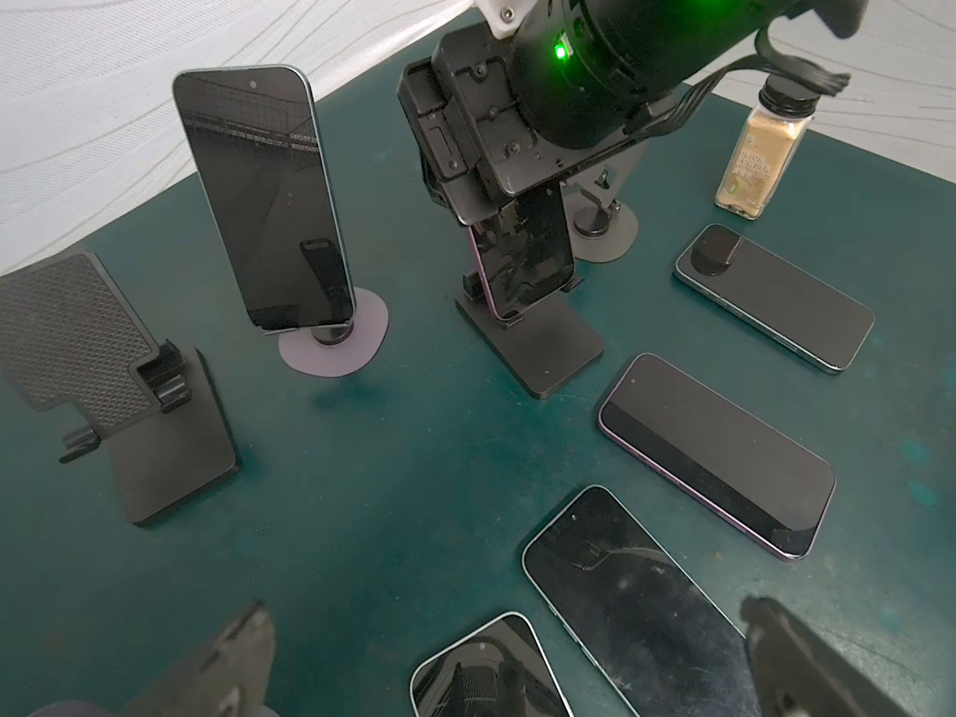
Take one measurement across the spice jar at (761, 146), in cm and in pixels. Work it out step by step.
Real size ≈ 4.4 cm
Edge pixels: (740, 137), (790, 160)
Apparent size = √((790 - 740)² + (160 - 137)²) = 55 px
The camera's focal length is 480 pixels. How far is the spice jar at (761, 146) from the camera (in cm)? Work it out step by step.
Depth = focal length × real size / apparent size = 480 × 4.4 / 55 = 38.4 cm
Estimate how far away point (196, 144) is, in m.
0.268
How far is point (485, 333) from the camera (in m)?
0.376
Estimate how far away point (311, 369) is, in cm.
36.9
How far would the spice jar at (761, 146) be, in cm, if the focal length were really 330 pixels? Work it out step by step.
Depth = focal length × real size / apparent size = 330 × 4.4 / 55 = 26.4 cm
